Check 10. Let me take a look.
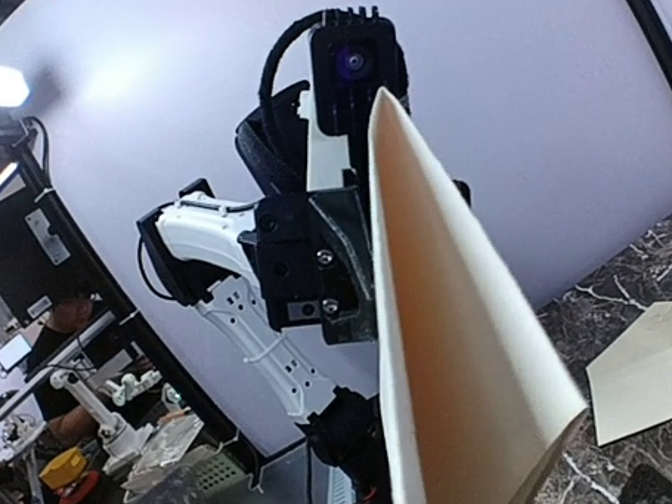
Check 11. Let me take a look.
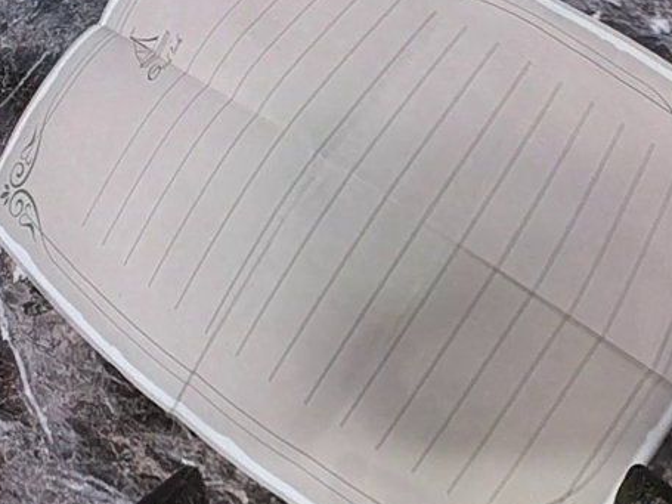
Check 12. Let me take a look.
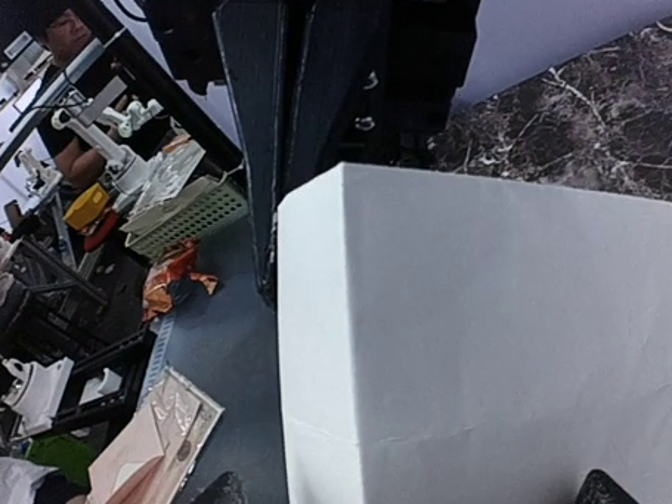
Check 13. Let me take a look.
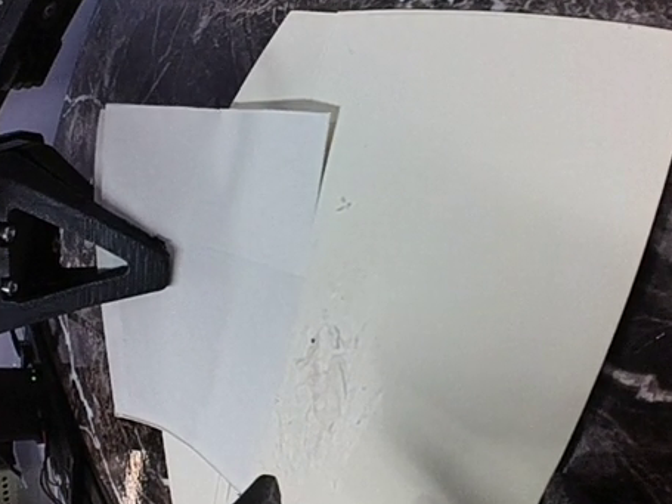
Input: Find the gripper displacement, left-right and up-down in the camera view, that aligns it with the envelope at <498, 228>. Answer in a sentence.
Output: Jog 1.8 cm right and 4.4 cm up.
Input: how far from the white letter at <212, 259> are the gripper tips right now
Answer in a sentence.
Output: It's 10.9 cm.
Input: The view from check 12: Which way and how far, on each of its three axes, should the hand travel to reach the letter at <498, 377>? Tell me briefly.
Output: Estimate: 1.6 cm right, 2.6 cm up and 0.9 cm forward.
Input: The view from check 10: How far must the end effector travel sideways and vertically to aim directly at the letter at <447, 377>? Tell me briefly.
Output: Approximately 0.5 cm right and 3.7 cm up.
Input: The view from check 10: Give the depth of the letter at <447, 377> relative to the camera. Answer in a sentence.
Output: The letter at <447, 377> sits about 7.5 cm away.
